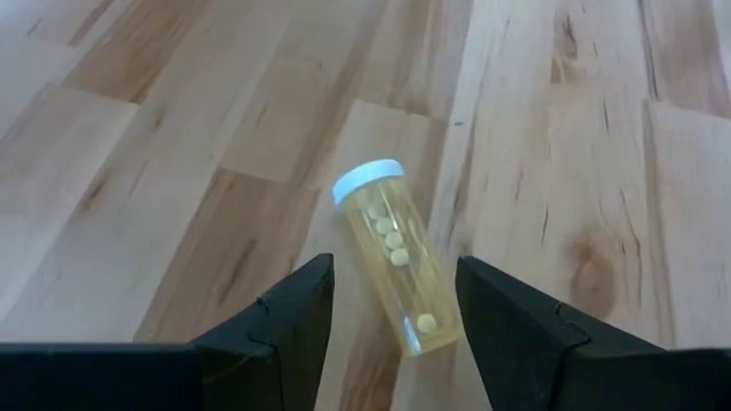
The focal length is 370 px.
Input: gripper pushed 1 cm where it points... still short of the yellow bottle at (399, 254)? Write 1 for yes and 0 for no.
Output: 1
